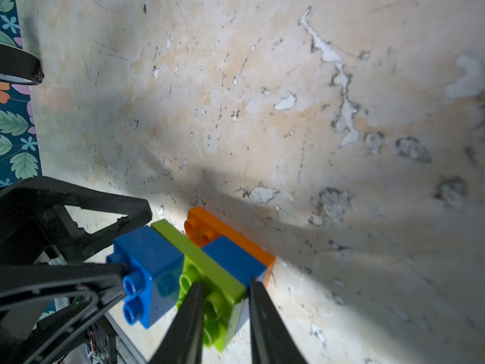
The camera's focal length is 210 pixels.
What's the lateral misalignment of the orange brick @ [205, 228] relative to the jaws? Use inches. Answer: Left by 0.4 in.
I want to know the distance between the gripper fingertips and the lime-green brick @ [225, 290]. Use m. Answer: 0.012 m.
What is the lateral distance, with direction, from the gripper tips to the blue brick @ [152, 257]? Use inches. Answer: Left by 1.3 in.
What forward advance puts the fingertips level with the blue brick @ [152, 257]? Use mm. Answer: 7 mm.
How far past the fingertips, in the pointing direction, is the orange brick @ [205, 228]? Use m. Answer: 0.038 m.
